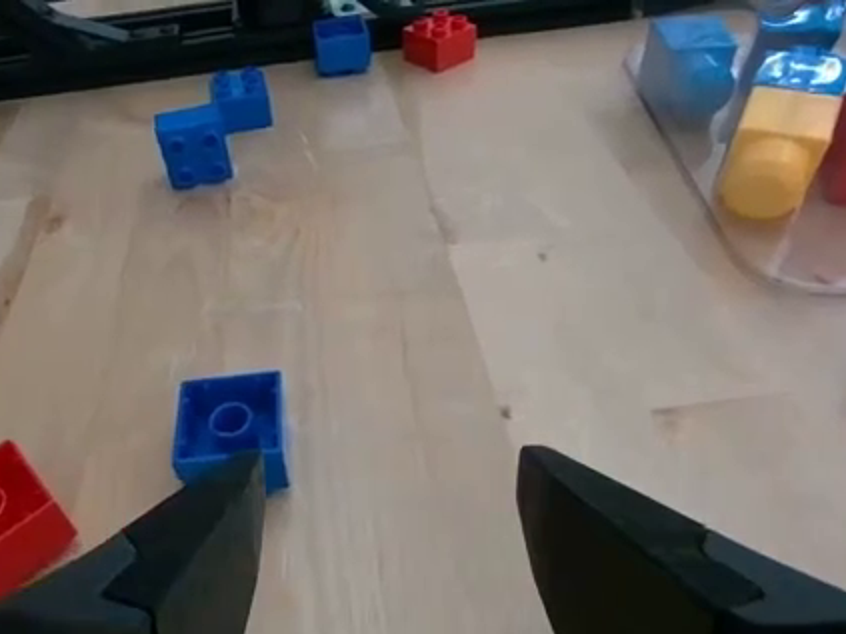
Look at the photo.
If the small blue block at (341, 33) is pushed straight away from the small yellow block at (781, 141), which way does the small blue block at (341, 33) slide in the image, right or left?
left
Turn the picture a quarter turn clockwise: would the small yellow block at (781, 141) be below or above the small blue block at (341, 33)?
below
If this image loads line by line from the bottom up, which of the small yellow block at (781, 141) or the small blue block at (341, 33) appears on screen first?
the small yellow block
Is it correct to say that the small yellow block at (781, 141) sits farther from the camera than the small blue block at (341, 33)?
no
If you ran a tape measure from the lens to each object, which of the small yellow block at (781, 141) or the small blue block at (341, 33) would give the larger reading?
the small blue block
